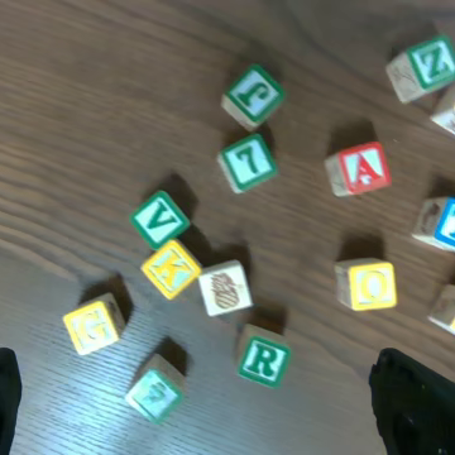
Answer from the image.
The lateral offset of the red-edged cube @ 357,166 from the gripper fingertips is 11 cm right.
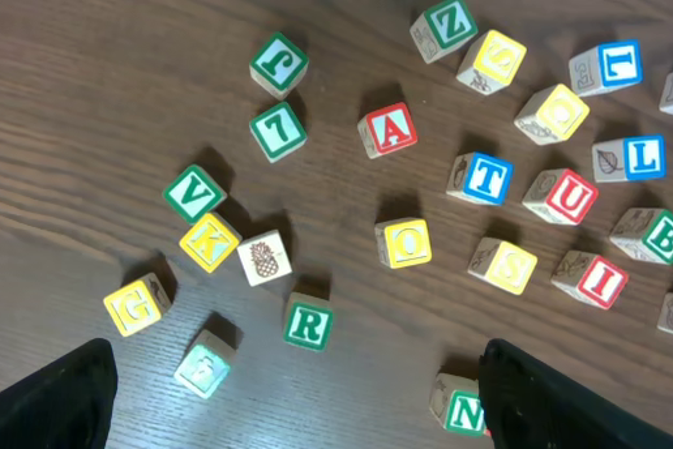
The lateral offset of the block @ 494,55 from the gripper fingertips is 14 cm right.
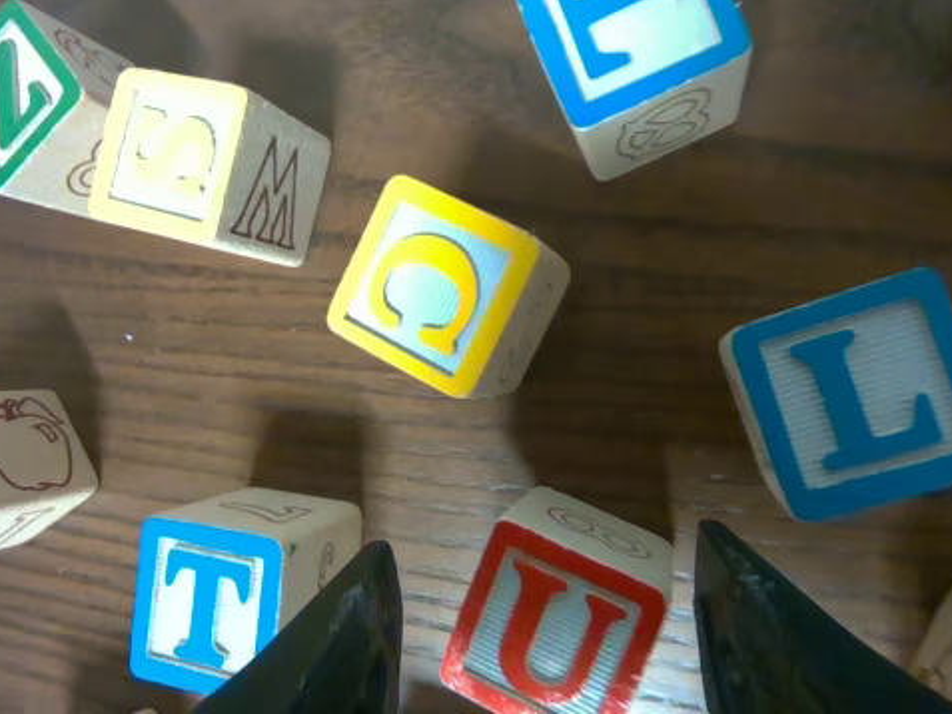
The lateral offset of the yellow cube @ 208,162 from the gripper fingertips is 6 cm left.
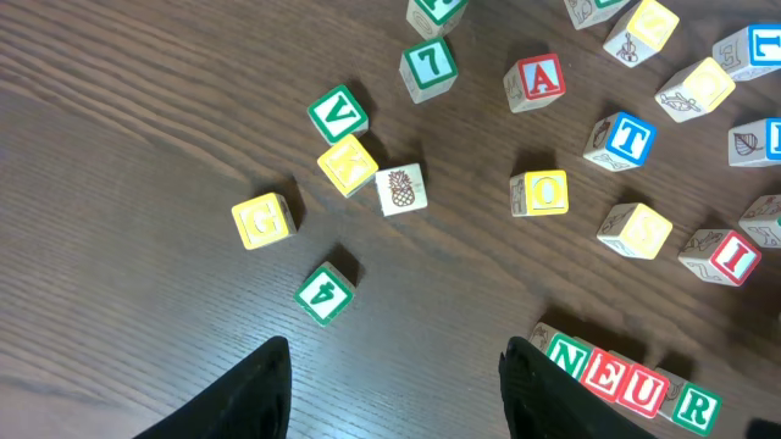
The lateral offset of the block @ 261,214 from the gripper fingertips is 9 cm left.
